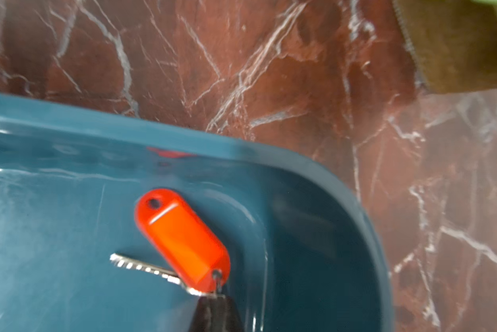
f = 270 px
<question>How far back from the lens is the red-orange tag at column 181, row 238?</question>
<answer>11.8 cm</answer>
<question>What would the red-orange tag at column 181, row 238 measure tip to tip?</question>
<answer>5.0 cm</answer>
